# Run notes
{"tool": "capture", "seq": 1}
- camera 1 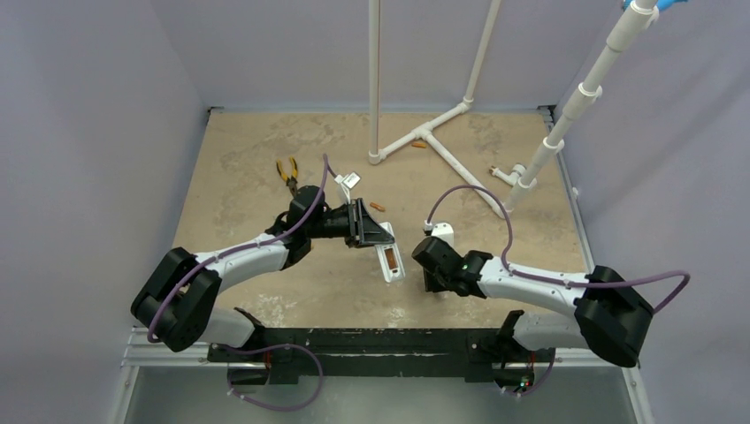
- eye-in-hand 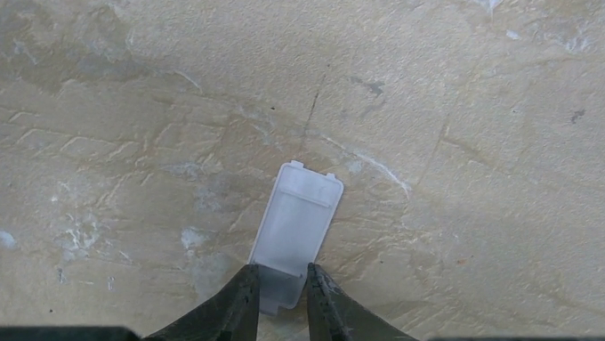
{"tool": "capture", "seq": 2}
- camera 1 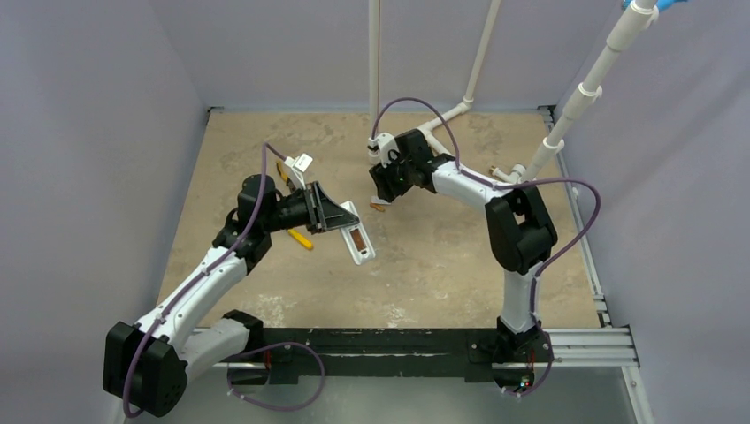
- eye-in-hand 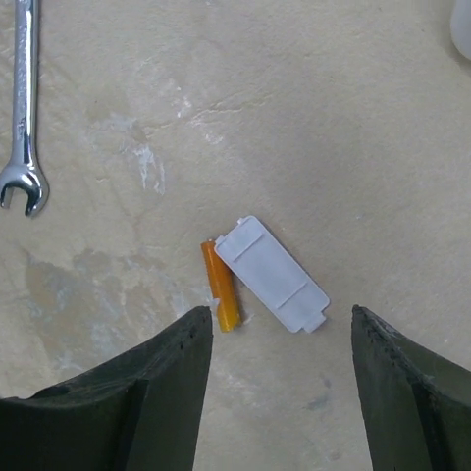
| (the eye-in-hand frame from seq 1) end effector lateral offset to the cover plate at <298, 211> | Right: 0.6 cm |
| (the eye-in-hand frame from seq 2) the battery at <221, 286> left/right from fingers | Left: 2.8 cm |
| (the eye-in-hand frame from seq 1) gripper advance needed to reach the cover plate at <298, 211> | 1.6 cm |
